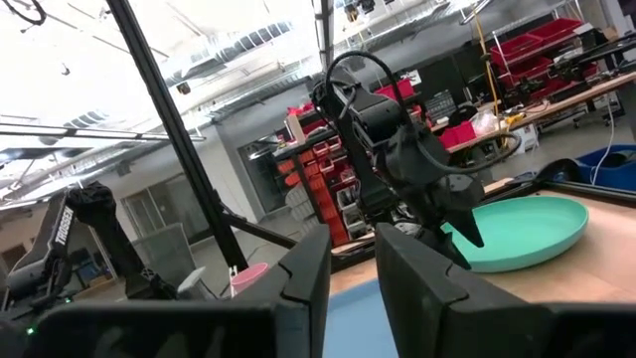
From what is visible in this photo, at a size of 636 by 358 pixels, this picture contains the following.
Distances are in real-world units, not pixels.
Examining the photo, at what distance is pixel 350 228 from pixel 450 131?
104.0 centimetres

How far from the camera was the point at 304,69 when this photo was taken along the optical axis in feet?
15.574

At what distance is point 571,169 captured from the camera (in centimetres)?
70.6

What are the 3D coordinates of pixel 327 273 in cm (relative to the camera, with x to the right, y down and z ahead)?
(0.2, 2.6, 8.8)

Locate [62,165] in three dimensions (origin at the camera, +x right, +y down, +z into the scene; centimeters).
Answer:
(-373.6, -22.3, 461.1)

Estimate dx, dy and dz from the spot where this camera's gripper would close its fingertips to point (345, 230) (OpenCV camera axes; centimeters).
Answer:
(20.9, 39.3, 257.8)

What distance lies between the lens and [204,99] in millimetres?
4574

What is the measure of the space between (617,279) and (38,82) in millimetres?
4529

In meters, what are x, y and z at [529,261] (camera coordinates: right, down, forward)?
(0.299, 0.114, 0.453)

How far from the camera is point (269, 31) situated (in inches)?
151.05

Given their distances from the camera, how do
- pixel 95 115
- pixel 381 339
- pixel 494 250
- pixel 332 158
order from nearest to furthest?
pixel 381 339 → pixel 494 250 → pixel 332 158 → pixel 95 115

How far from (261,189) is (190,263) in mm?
3090

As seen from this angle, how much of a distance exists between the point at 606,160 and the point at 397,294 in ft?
10.560

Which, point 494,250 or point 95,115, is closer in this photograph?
point 494,250

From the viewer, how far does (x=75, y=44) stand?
10.150 feet

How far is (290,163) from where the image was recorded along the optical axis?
285.3 cm

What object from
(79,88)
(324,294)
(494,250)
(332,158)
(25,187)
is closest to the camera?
(324,294)

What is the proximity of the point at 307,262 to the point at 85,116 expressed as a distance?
5.020 meters

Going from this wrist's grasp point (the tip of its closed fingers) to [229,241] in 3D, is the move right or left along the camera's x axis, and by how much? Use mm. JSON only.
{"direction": "left", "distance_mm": 223}

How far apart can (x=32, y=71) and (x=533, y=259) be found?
4307 millimetres

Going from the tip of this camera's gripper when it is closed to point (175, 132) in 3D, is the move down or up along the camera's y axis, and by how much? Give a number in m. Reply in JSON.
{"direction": "up", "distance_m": 0.130}

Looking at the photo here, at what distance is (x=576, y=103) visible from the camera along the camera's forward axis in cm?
221.2

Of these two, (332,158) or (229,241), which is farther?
(332,158)

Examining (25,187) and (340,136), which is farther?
(25,187)

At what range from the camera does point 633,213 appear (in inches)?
19.35

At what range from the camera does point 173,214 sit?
506.1 centimetres

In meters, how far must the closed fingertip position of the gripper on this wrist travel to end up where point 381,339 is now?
0.407
